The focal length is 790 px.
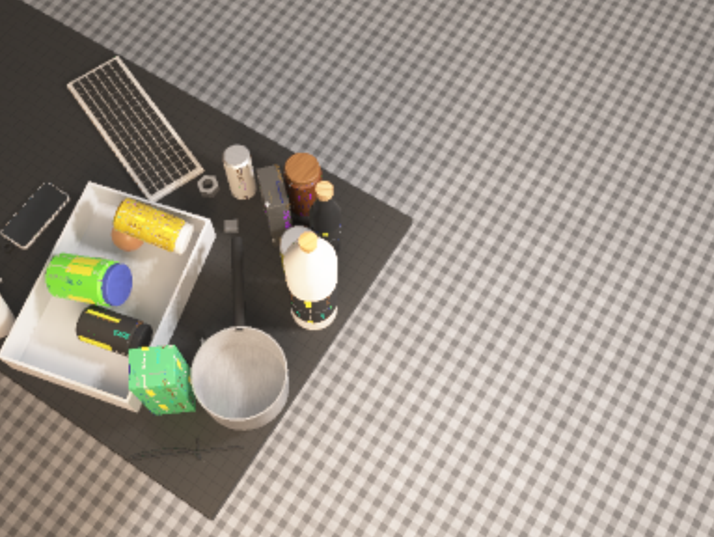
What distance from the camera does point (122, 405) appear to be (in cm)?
141.3

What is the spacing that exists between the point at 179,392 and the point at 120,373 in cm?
21.1

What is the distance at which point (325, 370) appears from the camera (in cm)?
210.5

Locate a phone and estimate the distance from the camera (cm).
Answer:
(36, 215), 157.6 cm

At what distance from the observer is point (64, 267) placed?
1.413m

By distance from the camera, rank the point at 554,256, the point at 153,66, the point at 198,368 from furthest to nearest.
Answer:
the point at 153,66, the point at 554,256, the point at 198,368

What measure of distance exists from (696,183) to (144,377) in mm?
1772

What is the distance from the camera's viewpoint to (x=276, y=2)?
2585 millimetres

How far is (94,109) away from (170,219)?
388 mm

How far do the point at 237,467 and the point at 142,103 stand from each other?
31.54 inches

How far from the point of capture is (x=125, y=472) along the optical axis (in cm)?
198.8

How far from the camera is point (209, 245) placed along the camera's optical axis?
5.095 feet

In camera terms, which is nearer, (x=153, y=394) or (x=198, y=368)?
(x=153, y=394)

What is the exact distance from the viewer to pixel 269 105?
2.429 meters

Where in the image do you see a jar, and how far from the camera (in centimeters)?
(151,226), 144.7 centimeters

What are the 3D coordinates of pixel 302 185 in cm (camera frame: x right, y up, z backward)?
(-10.3, 15.6, -147.7)

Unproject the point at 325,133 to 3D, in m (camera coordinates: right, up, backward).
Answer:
(-0.098, 0.411, -2.393)

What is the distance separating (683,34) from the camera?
255.9 centimetres
